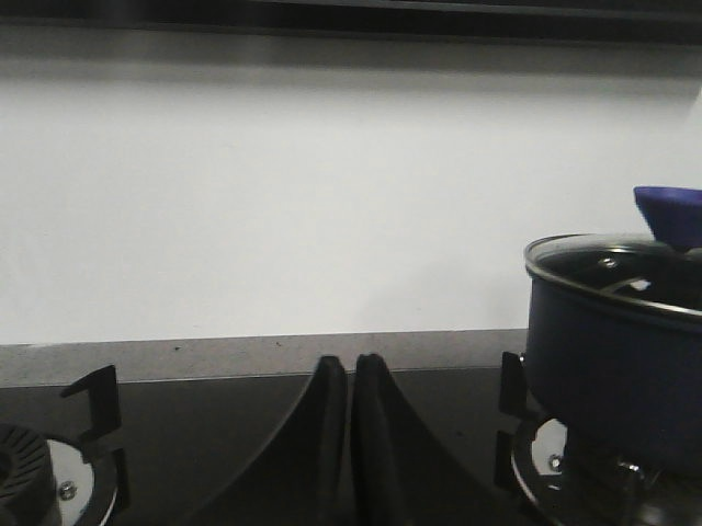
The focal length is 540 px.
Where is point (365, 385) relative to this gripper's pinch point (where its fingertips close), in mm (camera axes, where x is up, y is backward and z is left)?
(7, 19, -3)

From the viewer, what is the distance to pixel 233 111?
51.1 centimetres

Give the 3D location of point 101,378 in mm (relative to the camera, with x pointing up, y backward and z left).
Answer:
(-96, -382, 175)

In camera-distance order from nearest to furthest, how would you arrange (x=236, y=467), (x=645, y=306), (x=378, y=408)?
(x=378, y=408), (x=645, y=306), (x=236, y=467)

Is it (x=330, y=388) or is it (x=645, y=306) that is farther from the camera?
(x=645, y=306)

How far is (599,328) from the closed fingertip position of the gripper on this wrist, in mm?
207

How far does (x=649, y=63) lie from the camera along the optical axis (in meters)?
0.558

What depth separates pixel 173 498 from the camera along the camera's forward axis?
0.350 m

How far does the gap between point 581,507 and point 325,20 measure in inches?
15.38

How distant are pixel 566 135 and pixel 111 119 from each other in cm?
44.8

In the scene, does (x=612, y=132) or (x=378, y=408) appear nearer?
(x=378, y=408)

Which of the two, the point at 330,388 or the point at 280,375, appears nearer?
the point at 330,388

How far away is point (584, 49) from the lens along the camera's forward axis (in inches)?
21.49

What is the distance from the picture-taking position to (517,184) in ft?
1.869

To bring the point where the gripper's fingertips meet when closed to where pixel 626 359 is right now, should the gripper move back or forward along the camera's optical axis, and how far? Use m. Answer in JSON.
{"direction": "forward", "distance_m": 0.154}

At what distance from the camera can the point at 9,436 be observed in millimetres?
356

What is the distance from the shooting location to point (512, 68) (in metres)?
0.540

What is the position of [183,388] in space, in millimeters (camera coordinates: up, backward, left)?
(-130, -481, 148)

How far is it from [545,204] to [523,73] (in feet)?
0.450

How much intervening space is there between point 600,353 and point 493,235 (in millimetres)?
305

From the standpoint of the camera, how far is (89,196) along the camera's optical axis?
518 mm

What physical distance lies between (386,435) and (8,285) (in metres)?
0.570

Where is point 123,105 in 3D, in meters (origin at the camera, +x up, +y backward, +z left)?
(0.124, -0.496, 0.208)

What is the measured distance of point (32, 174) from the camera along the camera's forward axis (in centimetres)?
50.5

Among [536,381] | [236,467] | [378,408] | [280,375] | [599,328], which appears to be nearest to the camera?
[378,408]

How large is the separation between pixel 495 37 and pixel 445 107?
8.8 cm

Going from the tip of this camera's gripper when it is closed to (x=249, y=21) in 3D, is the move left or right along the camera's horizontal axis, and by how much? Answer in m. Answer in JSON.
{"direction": "left", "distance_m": 0.080}
